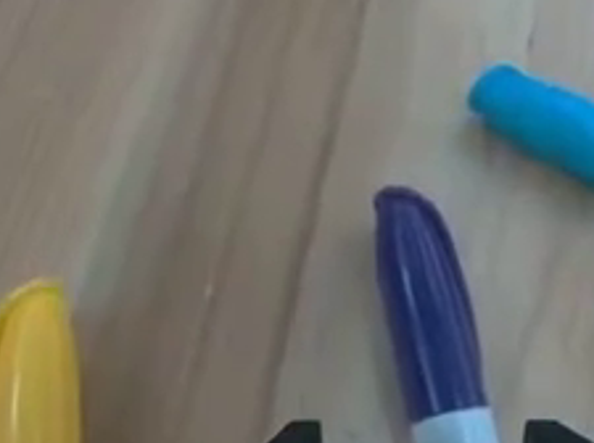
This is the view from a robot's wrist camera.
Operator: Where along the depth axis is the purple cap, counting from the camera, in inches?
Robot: 5.3 inches.
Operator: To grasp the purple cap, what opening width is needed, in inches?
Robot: 0.5 inches.
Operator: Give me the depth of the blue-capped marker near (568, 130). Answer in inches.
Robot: 5.8 inches.
